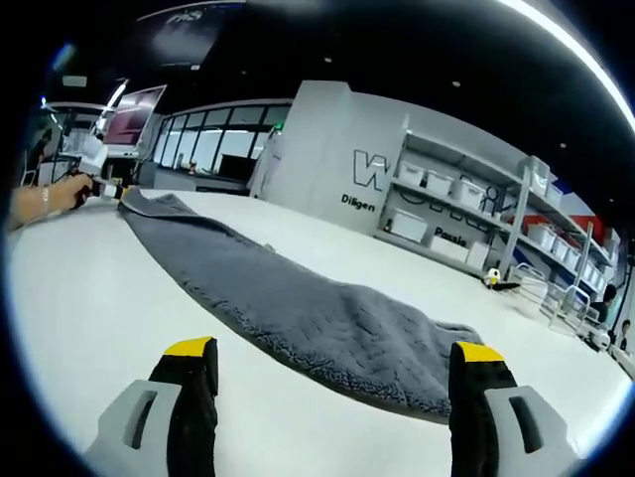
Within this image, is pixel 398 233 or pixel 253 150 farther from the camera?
pixel 253 150

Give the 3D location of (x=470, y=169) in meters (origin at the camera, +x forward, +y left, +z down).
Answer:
(2.041, -1.728, -0.959)

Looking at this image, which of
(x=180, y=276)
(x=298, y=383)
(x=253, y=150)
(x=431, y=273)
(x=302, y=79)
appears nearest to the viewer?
(x=298, y=383)

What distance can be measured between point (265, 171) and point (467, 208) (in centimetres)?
243.8

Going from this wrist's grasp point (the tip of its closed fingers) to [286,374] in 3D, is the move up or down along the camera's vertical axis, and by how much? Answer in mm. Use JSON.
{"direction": "down", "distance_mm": 34}

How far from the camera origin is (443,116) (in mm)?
2193

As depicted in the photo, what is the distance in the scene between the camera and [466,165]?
1.98 metres

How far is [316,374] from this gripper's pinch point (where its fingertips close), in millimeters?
39

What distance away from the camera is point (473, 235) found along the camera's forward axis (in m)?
2.26

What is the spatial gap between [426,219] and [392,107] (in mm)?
1618

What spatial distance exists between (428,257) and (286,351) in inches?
88.85

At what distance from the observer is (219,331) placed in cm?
14.4

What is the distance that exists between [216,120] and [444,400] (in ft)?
18.57

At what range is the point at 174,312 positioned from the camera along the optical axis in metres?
0.14

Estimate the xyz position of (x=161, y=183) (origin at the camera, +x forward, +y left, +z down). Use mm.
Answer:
(2056, 2266, -861)

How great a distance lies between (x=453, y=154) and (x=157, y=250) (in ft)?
8.26

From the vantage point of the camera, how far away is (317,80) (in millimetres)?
2415

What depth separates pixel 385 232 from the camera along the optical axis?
7.139ft

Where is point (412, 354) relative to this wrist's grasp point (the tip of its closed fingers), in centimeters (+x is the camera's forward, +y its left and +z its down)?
(3.3, -6.2, 4.0)

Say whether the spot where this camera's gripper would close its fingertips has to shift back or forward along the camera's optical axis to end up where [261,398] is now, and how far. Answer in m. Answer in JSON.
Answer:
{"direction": "back", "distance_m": 0.028}

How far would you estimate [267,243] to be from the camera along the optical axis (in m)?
0.41

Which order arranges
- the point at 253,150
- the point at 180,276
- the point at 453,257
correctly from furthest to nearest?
1. the point at 253,150
2. the point at 453,257
3. the point at 180,276

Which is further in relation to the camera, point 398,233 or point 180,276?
point 398,233

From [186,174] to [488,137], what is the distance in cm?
396.5

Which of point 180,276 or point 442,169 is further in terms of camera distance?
point 442,169

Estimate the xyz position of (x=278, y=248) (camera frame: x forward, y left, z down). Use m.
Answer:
(0.404, 0.101, 0.003)

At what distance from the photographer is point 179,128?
4.25m
